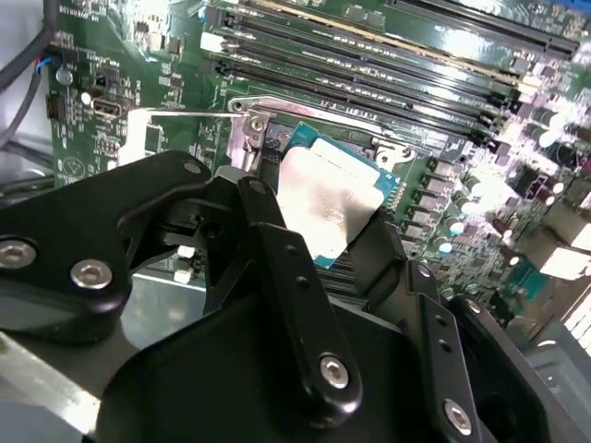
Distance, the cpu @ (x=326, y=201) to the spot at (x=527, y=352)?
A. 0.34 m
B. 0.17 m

B. 0.17 m

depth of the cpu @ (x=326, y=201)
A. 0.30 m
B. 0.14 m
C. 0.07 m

B. 0.14 m

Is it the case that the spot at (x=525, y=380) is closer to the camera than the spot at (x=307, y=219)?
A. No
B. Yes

B. Yes

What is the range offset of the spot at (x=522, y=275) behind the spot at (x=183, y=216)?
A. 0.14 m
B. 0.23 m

A. 0.14 m

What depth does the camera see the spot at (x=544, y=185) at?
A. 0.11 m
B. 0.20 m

B. 0.20 m

